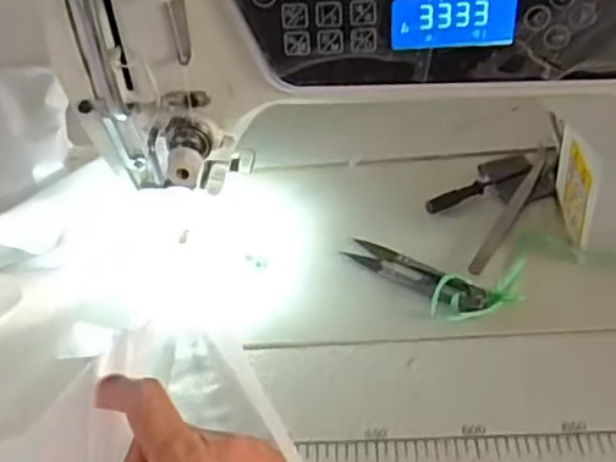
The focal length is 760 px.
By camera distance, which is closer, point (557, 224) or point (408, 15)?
point (408, 15)

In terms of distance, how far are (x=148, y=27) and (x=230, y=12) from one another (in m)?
0.041

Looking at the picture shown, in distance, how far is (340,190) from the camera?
540 mm

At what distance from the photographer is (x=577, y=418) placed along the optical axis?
15.25 inches

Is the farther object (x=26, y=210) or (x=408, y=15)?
(x=26, y=210)

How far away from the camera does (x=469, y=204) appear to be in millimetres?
512

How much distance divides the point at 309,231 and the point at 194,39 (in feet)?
0.597

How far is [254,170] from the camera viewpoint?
1.866 ft

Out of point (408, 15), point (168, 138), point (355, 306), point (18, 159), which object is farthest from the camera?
point (18, 159)

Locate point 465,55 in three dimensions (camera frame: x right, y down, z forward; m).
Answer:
(0.074, -0.083, 0.362)

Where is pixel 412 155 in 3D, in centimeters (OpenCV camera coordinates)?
(7.7, -5.5, 56.3)

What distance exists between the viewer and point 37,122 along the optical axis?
21.64 inches

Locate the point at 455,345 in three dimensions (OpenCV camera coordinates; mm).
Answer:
(83, 64, 429)

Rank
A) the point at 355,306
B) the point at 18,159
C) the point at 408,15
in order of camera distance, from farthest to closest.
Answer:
the point at 18,159 > the point at 355,306 > the point at 408,15

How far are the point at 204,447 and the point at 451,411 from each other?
0.147m

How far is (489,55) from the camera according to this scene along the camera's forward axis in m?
0.361

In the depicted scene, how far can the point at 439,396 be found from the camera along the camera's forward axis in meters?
0.406

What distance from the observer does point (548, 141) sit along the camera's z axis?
0.550 m

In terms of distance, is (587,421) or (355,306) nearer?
(587,421)

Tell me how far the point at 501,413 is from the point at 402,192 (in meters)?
0.183

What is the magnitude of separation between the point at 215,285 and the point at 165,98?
0.135m

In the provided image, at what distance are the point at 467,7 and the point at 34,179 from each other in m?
0.325

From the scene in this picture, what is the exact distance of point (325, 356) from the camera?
0.429m
